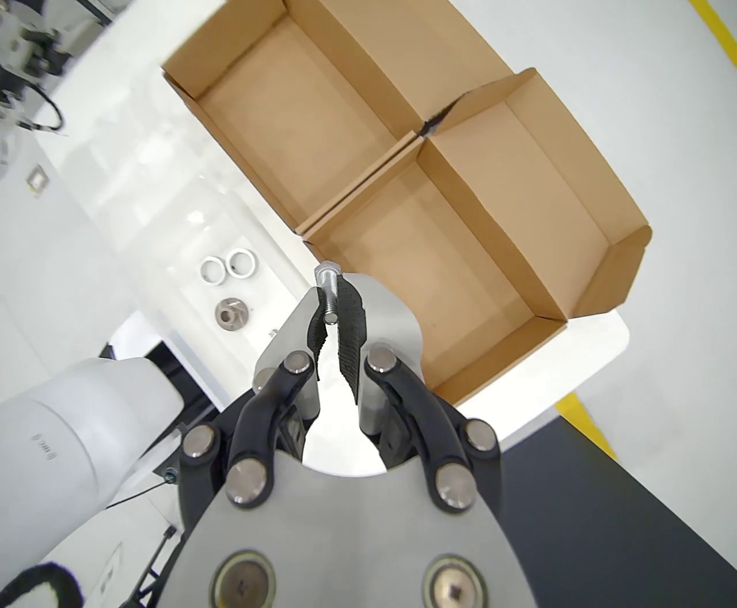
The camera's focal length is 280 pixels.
What distance is the small steel bolt at (328, 288) from the camera at? Give it in centimeters.
13.0 centimeters
distance from pixel (64, 447) to the small steel bolt at (328, 288)? Give it in centimeters.
47.7 centimeters
Is the separation between pixel (233, 390) and the camera under 60 centimeters?
yes
What's the distance to pixel (64, 447) from the camera position? Give it in centimeters.
34.7 centimeters
Looking at this photo, is pixel (64, 252) or pixel (169, 118) farther from where the picture was taken?
pixel (64, 252)
Along the viewing direction, how far away is pixel (250, 154)? Give it in centimeters.
43.9 centimeters
